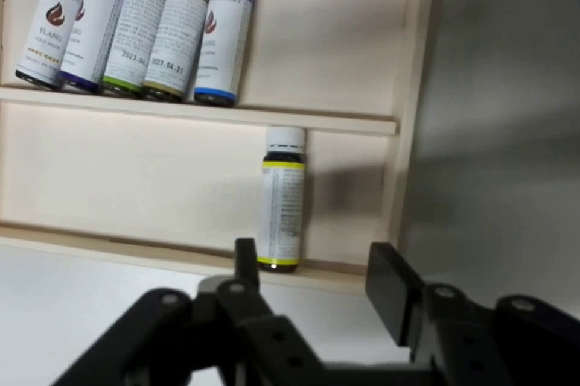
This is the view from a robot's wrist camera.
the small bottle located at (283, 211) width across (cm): 2.4
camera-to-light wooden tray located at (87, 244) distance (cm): 27.1
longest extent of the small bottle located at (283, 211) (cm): 8.2
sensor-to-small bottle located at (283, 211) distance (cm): 25.2
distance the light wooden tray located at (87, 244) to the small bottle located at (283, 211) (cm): 12.1
